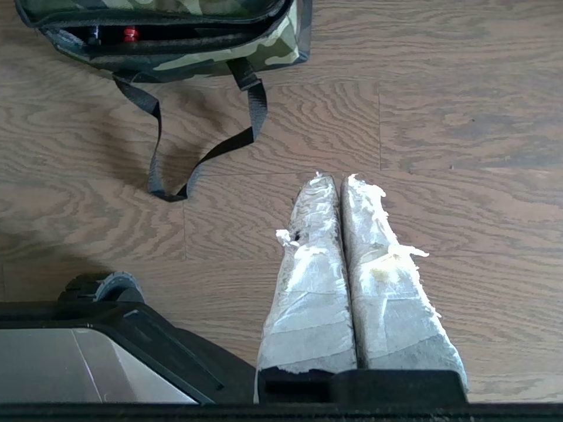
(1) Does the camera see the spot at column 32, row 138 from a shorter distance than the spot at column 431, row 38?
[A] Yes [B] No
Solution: B
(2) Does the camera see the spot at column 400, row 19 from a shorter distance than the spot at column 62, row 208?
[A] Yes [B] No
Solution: A
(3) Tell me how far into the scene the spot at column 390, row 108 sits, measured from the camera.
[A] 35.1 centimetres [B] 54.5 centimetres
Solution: B
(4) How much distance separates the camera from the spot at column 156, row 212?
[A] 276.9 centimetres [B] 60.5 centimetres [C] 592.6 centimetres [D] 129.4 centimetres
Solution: B
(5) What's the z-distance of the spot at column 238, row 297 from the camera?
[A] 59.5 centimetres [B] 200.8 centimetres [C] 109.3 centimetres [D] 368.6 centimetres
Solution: A
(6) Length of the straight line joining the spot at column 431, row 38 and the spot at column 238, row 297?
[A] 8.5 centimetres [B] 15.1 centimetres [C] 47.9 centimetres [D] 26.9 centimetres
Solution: C
